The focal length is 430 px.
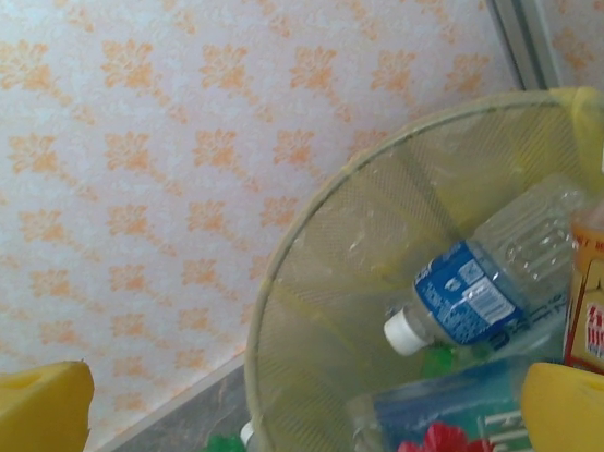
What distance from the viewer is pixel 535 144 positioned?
0.891 ft

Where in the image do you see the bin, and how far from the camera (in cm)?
(281, 281), 30.2 cm

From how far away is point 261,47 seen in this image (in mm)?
435

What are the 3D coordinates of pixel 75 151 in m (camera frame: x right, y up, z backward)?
(-0.244, 0.080, -0.458)

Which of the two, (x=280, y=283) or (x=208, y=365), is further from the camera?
(x=208, y=365)

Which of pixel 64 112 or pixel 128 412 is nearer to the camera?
pixel 64 112

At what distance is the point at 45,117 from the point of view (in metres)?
0.430

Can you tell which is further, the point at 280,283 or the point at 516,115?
the point at 280,283

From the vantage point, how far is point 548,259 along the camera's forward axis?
25.2 centimetres

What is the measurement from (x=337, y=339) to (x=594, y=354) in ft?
0.533

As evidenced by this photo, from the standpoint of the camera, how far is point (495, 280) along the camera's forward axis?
264mm

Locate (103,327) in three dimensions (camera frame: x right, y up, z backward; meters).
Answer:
(-0.288, -0.147, -0.617)

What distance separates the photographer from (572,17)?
399 millimetres

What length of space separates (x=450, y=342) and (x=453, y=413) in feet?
0.241

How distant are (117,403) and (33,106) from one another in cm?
52.2

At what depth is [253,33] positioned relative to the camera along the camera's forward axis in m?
0.426

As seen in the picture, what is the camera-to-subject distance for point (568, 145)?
252 mm

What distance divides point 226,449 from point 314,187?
0.347 meters
